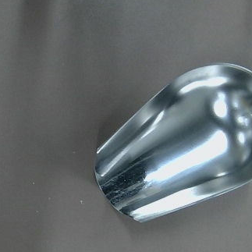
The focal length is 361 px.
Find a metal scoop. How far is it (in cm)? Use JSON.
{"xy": [186, 140], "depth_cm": 28.9}
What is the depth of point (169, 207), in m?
0.28
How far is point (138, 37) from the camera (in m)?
0.31
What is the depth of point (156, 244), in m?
0.31
